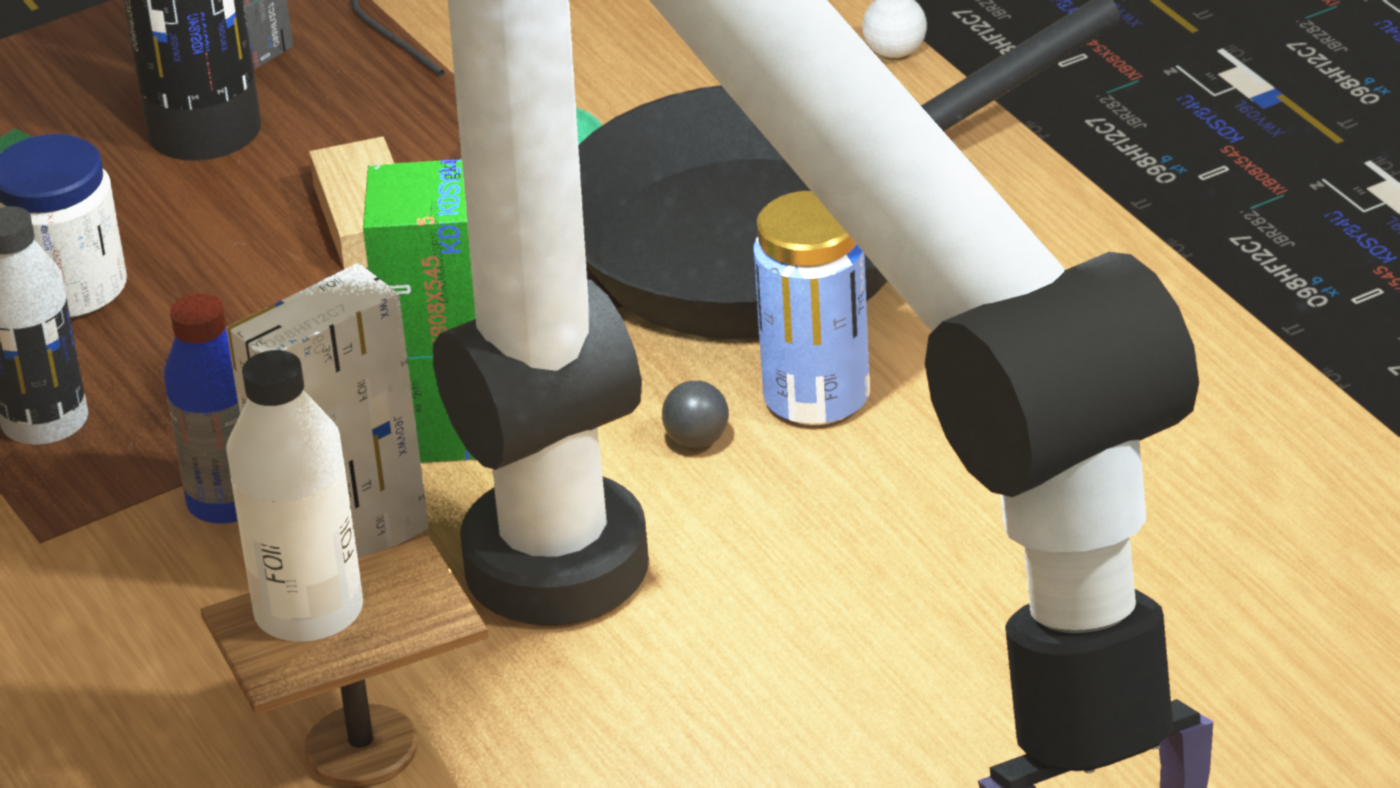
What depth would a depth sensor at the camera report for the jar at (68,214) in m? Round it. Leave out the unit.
2.5

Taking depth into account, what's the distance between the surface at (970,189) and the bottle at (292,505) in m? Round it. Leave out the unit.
0.5

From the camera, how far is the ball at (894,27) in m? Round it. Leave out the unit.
2.7

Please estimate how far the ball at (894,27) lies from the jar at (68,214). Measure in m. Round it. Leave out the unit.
0.6

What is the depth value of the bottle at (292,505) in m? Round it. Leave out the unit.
2.0

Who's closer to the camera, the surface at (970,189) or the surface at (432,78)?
surface at (970,189)

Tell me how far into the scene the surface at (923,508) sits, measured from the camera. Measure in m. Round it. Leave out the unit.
2.3

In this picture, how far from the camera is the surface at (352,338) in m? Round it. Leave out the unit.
2.2

